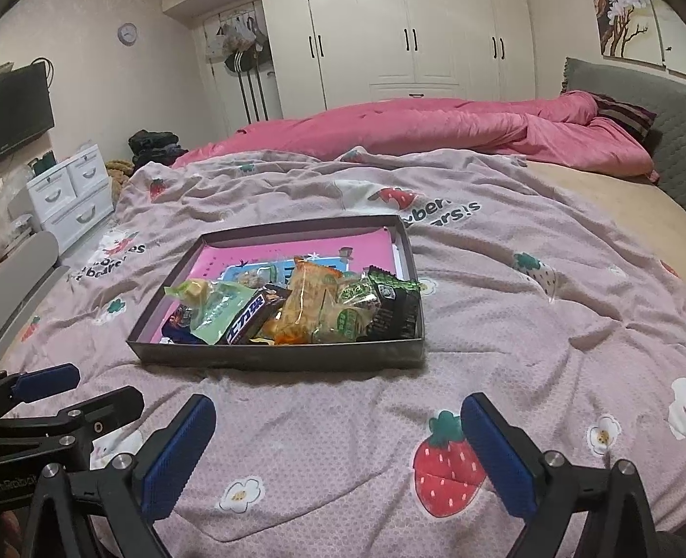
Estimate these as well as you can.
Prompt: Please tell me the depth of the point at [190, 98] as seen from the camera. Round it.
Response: 245 centimetres

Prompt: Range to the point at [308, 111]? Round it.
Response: 239 centimetres

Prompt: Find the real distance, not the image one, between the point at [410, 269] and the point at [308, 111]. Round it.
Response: 260 centimetres

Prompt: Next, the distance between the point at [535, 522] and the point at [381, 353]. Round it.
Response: 19 centimetres

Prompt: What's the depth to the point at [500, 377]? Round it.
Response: 19 centimetres

